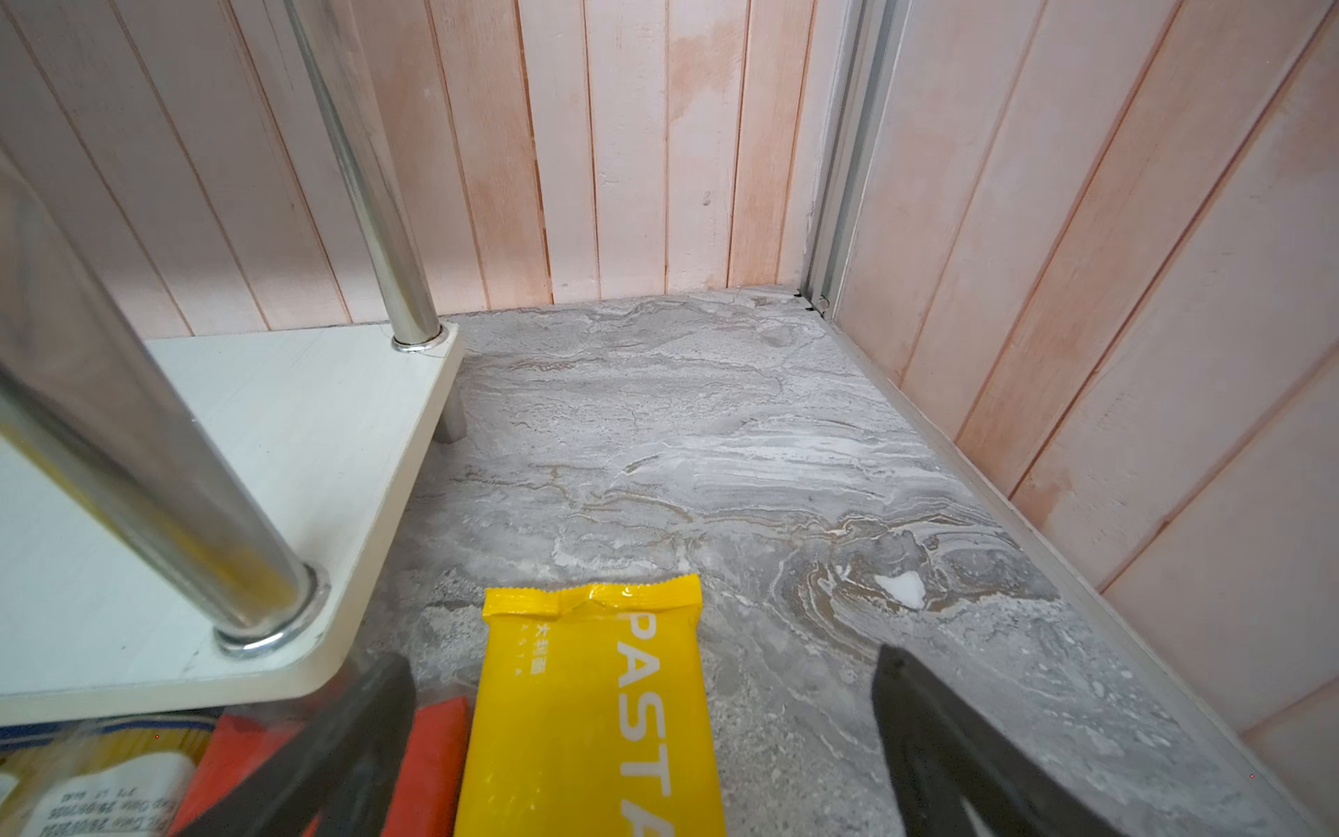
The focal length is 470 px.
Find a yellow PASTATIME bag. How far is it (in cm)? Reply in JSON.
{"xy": [593, 757], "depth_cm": 15.1}
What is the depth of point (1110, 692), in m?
0.19
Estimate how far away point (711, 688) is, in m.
0.19
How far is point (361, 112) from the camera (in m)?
0.21
